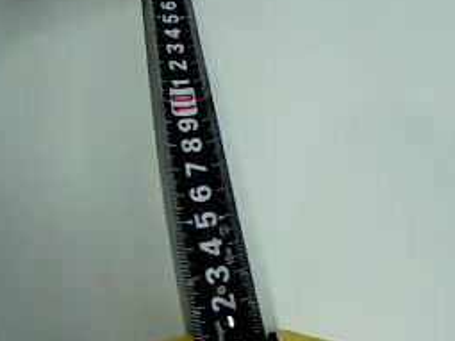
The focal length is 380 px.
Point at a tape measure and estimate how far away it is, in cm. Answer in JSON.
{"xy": [216, 279], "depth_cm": 11.9}
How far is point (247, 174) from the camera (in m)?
0.15
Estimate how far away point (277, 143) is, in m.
0.16
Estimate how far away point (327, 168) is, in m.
0.15
